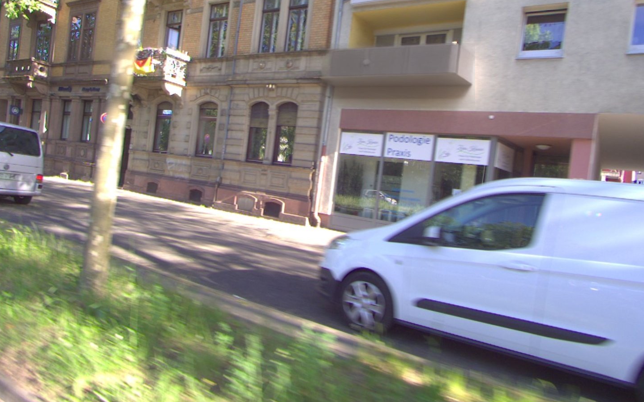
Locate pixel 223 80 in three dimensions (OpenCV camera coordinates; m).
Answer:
(-3.69, -4.34, 16.26)

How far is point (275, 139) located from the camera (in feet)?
49.9

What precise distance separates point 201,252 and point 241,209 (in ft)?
25.9

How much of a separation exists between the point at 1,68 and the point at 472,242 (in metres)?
30.6

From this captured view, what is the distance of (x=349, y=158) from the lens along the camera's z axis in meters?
14.8

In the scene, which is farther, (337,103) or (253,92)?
(253,92)

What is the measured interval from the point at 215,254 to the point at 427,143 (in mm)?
7240

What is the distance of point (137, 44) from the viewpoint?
387 centimetres

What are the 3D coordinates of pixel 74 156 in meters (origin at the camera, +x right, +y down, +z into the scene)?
(-12.31, -2.13, 21.40)

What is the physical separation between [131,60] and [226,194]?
39.7 ft

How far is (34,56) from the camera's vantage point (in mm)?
23533

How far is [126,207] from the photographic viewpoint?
13778 millimetres

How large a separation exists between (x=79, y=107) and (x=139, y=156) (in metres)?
5.57

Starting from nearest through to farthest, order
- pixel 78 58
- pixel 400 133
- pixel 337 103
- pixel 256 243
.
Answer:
1. pixel 256 243
2. pixel 400 133
3. pixel 337 103
4. pixel 78 58

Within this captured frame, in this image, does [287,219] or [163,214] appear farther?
[287,219]

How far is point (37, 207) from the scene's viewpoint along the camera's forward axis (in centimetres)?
1064

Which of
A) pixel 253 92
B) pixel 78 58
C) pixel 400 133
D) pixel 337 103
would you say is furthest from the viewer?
pixel 78 58

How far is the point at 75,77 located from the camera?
21.3m

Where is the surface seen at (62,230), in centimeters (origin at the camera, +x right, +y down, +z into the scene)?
(-462, 51, 768)

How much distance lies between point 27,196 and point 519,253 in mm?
10610

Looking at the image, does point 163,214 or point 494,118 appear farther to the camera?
point 163,214

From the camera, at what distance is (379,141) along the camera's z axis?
13161mm

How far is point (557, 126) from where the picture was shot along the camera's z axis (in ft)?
35.3
